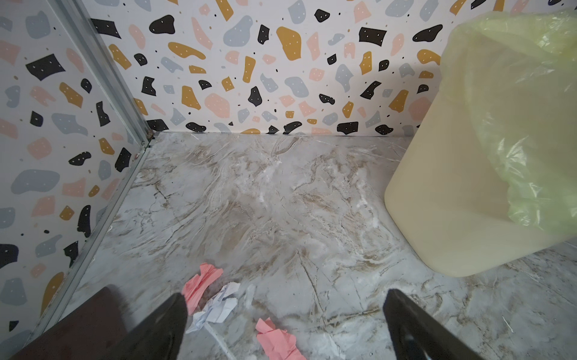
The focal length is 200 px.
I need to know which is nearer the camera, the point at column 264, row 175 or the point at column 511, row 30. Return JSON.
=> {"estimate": "point at column 511, row 30"}
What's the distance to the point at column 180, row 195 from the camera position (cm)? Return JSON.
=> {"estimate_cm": 39.4}
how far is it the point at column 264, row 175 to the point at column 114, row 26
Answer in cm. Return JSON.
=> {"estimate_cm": 36.9}
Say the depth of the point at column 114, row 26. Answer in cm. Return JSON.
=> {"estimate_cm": 36.3}
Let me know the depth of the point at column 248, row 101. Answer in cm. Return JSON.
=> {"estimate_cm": 47.9}
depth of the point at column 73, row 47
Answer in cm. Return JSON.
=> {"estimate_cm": 35.5}
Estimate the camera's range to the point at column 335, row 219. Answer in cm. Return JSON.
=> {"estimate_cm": 37.5}
